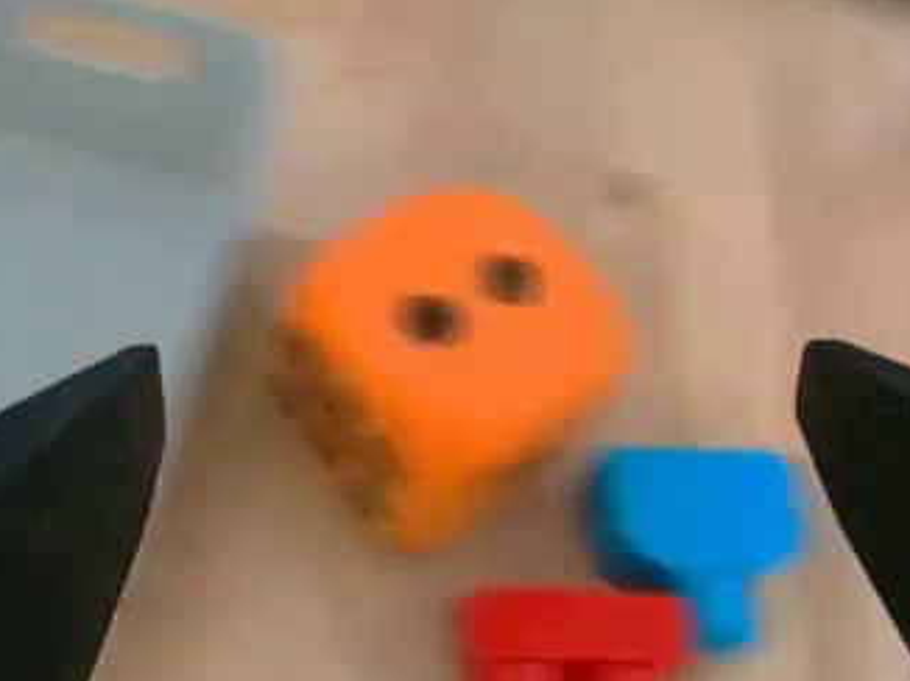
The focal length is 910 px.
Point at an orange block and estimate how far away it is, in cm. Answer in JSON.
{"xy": [456, 319], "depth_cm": 25.1}
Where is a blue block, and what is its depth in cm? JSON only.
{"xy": [693, 509], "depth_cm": 27.9}
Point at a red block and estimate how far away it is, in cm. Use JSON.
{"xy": [568, 648], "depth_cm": 25.3}
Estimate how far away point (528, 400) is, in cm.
24.0
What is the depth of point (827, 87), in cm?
46.2
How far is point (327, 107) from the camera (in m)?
0.396
